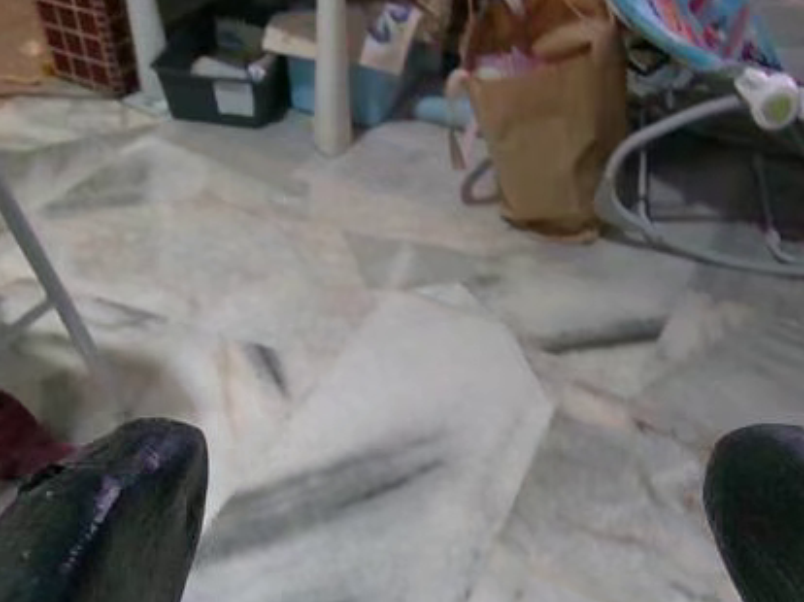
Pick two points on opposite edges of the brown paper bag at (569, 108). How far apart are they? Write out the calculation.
Actual size ≈ 21.9 cm
Edge pixels: (484, 136), (627, 90)
Apparent size = √((627 − 484)² + (136 − 90)²) = 150 px
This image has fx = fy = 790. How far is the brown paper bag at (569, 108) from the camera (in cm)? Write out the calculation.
Depth = focal length × actual size ÷ apparent size = 790 × 21.9 ÷ 150 = 115.3 cm
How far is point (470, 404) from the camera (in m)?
1.05
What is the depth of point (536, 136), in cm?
117.4
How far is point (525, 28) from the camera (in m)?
1.25
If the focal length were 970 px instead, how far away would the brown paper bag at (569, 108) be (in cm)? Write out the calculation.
Depth = focal length × actual size ÷ apparent size = 970 × 21.9 ÷ 150 = 141.6 cm
